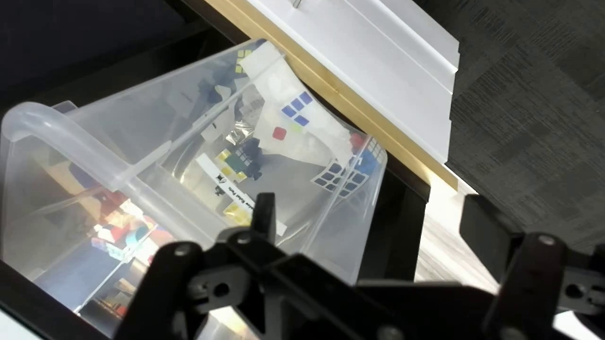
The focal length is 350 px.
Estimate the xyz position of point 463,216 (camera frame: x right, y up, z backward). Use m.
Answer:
(0.073, -0.021, -0.161)

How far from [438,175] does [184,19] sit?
404 millimetres

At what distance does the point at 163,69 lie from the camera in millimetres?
408

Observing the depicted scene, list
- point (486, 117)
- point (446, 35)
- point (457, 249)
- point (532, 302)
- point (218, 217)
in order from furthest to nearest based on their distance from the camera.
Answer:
point (457, 249) > point (486, 117) > point (446, 35) > point (218, 217) > point (532, 302)

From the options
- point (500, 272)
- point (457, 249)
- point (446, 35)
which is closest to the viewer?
point (500, 272)

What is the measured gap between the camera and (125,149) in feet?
0.72

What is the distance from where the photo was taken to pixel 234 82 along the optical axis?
37.4 centimetres

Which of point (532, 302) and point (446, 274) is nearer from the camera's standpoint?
point (532, 302)

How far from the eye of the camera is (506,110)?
125.8cm

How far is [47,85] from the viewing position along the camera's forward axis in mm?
281

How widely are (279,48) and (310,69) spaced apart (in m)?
0.05

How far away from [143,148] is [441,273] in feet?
5.98

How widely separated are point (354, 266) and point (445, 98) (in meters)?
0.53

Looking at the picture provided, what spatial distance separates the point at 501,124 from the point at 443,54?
565 mm

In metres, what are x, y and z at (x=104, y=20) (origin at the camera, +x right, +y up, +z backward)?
(-0.218, 0.165, -0.379)

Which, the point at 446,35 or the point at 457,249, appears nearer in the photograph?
the point at 446,35

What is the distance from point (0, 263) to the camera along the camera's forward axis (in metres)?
0.20

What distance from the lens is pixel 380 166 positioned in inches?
16.81

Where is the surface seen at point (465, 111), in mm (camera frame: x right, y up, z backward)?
(607, 224, -1310)

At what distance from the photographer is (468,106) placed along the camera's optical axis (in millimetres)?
1297

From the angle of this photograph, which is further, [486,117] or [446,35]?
[486,117]

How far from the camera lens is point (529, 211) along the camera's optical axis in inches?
56.33

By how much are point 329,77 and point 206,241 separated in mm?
348
